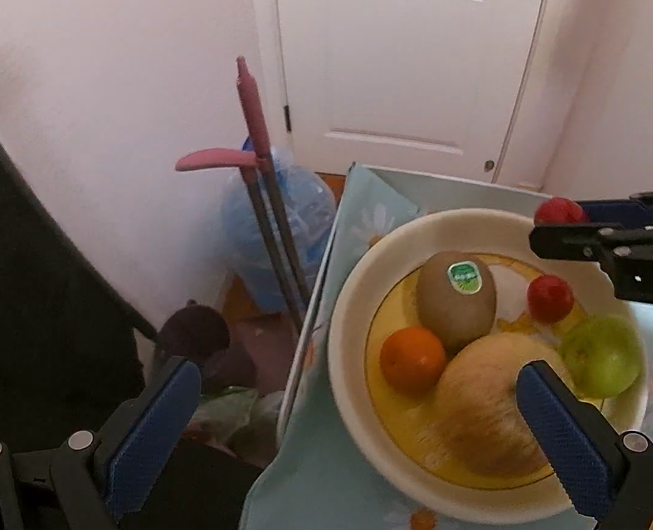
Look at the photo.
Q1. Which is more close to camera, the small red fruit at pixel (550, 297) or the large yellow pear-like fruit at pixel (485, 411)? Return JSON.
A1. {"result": "large yellow pear-like fruit"}

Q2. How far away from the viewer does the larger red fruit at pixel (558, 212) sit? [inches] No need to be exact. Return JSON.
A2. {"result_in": 7}

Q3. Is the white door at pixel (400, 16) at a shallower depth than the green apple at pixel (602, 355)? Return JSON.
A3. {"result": false}

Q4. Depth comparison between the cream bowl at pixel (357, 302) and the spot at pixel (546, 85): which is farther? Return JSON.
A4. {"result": "spot at pixel (546, 85)"}

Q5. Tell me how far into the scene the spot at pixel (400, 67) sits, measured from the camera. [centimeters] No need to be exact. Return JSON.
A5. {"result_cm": 99}

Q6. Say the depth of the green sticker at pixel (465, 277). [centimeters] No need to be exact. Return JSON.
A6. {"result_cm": 20}

